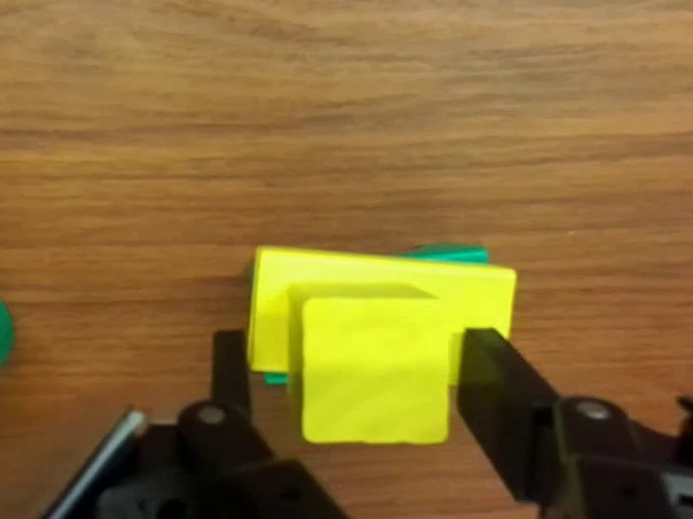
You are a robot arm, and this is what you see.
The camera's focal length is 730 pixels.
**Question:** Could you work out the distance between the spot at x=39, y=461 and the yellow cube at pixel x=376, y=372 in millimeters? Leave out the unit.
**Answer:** 71

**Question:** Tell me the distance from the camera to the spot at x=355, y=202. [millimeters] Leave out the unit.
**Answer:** 220

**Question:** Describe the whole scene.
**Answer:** A black gripper reaches in from the bottom of the view, with a yellow block between its two fingers. Beyond it, a longer yellow block covers most of a green object on a brown wood-grain surface. Part of another green object shows at the left edge.

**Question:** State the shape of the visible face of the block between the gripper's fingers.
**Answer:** It is roughly square with slightly rounded corners.

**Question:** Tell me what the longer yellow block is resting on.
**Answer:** The longer yellow block is on top of a green object.

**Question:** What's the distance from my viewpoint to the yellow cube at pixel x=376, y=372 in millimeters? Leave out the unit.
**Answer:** 152

